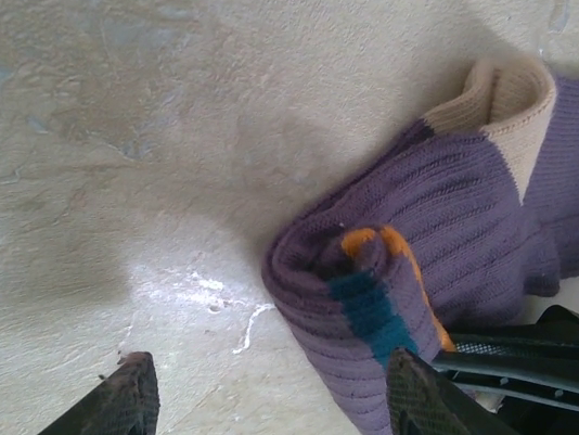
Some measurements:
sensor-to-peach cuff @ (507, 93) distance = 13cm
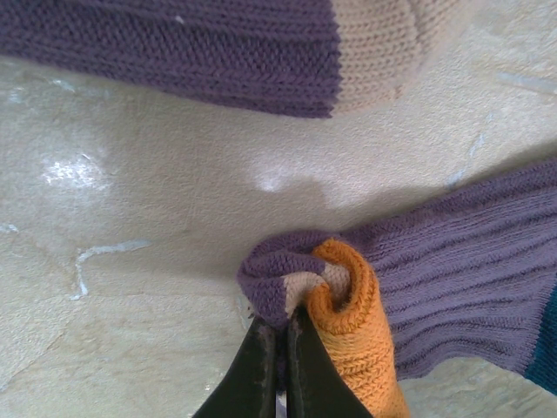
sensor-to-peach-ended sock @ (218, 48) distance = 6cm
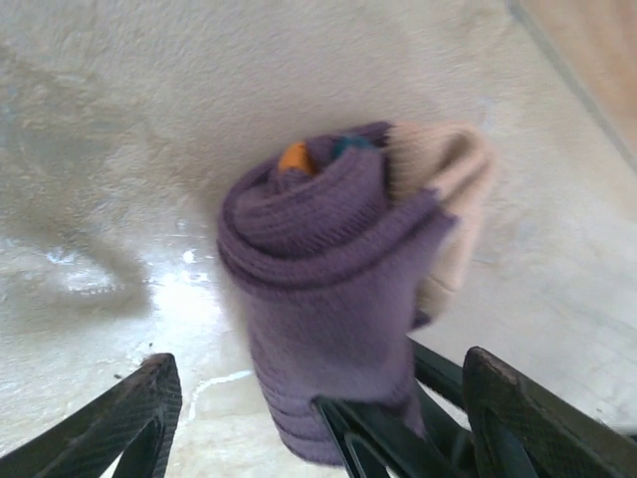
sensor-to-socks @ (328, 259) distance = 8cm
